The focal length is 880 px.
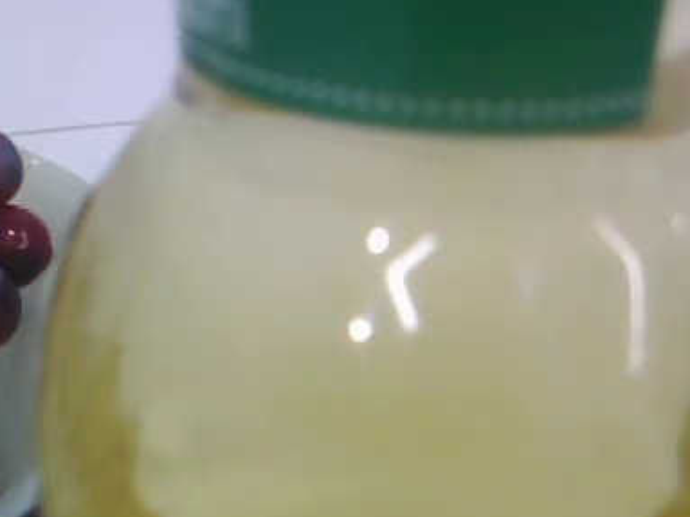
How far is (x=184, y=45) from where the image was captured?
404 mm

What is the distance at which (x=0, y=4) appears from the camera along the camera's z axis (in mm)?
441

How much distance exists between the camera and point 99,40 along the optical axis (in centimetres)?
41.5

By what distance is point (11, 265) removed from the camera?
19.1cm

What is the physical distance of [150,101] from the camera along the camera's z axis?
367 mm

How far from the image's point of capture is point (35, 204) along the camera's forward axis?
0.220 m

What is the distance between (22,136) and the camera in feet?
1.128

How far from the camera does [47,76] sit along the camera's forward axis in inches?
15.04

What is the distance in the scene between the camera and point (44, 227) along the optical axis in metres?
0.198
